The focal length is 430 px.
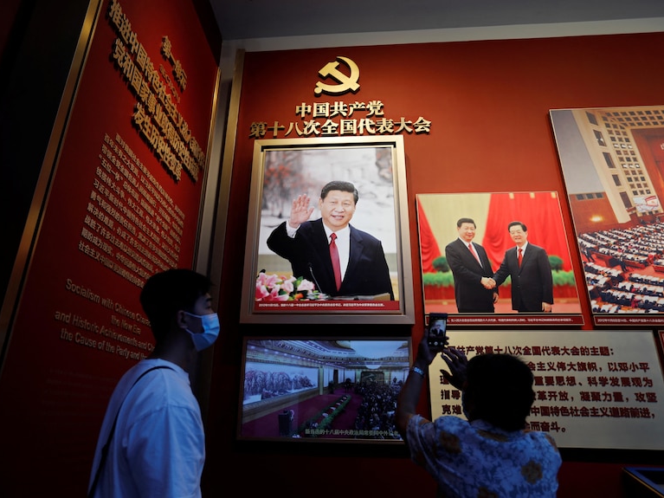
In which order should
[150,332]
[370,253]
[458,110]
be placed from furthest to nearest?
[458,110], [370,253], [150,332]

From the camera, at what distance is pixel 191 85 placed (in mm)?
2782

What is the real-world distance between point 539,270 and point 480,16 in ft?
6.81

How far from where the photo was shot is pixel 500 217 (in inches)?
105

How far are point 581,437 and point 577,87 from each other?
232 cm

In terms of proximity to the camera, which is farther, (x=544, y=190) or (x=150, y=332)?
(x=544, y=190)

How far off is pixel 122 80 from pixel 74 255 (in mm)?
852

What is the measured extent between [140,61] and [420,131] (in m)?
1.79

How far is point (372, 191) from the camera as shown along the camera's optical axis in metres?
2.76

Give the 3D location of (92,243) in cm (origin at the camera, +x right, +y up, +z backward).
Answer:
(-90, 2, -164)

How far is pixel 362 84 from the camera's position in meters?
3.23

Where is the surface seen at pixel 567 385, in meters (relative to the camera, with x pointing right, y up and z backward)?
(1.24, -0.72, -2.28)

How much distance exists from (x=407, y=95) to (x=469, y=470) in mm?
2636

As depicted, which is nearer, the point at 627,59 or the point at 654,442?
the point at 654,442

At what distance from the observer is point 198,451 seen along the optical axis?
3.39ft

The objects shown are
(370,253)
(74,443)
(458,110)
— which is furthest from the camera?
(458,110)

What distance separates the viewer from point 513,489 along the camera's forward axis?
1.10 m

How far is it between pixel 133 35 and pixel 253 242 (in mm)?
1226

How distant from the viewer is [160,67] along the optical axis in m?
2.34

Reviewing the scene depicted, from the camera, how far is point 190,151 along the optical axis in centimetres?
267

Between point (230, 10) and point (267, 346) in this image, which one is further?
point (230, 10)

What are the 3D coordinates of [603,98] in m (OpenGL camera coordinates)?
(1.90, 1.05, -3.02)

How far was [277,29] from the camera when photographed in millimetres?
3422
